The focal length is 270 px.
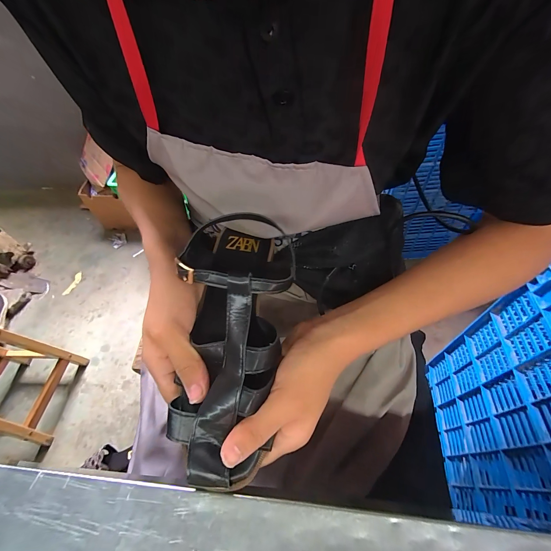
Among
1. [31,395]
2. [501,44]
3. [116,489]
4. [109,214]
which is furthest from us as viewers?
[109,214]

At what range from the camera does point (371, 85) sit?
0.172m

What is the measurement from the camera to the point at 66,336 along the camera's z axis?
113.6 centimetres

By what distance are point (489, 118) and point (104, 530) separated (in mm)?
396

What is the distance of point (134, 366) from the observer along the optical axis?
49.0 cm

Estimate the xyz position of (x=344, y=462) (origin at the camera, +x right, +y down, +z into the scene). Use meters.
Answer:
(0.084, 0.227, 0.326)

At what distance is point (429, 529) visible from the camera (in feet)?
0.588

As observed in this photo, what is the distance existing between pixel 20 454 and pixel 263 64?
1309mm

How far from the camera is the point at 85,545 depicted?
0.185 metres

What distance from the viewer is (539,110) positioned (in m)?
0.174

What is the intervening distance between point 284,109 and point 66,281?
5.105 ft

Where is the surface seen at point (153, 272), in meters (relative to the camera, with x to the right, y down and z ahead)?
(-0.118, -0.003, 0.261)

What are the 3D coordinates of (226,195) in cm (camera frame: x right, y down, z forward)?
(-4.8, -7.8, 26.4)

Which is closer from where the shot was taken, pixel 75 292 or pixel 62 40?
pixel 62 40

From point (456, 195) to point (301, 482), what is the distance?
385 mm

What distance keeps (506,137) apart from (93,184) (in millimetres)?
1665

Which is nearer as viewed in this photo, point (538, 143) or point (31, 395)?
point (538, 143)

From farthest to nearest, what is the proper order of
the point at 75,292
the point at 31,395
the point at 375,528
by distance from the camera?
the point at 75,292
the point at 31,395
the point at 375,528

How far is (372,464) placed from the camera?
0.320 metres

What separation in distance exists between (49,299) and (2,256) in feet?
1.049

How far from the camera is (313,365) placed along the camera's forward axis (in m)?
0.211

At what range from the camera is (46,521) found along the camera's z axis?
19.3cm
